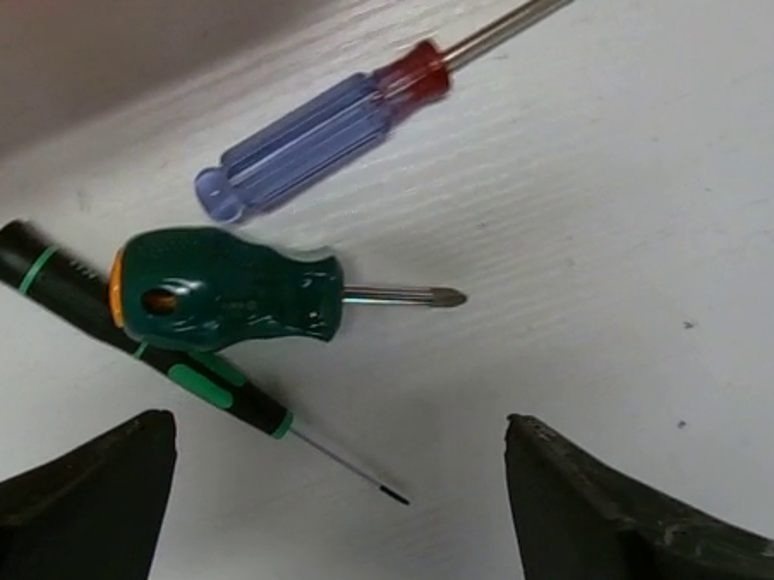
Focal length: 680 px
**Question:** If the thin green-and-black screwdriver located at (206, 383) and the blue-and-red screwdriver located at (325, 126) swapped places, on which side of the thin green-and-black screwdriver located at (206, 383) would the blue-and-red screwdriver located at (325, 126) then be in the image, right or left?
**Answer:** Left.

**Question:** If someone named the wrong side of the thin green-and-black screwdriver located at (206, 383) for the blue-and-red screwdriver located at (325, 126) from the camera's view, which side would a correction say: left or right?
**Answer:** Right.

